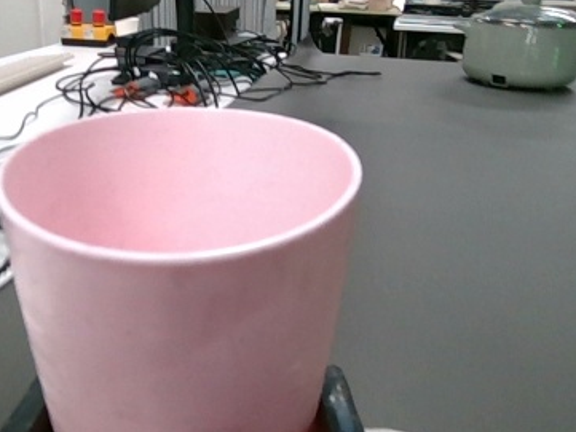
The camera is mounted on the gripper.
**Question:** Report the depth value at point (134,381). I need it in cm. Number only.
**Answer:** 9.4

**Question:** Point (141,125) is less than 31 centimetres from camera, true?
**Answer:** yes

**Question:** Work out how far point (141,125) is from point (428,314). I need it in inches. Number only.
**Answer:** 15.3

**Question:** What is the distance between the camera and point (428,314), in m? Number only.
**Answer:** 0.489

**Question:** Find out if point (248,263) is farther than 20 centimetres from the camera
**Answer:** no

